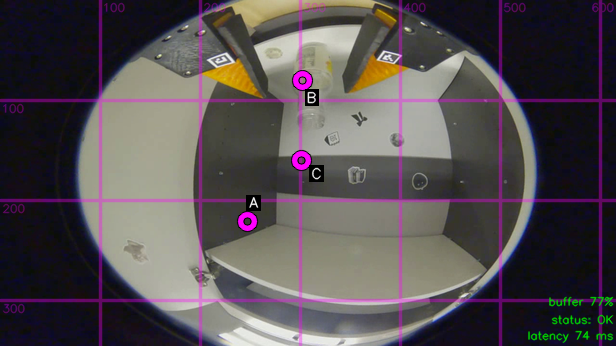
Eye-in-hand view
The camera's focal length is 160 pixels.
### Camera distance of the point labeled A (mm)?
335

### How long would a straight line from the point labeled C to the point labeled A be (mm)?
243

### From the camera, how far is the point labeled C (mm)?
445

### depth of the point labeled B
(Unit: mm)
186

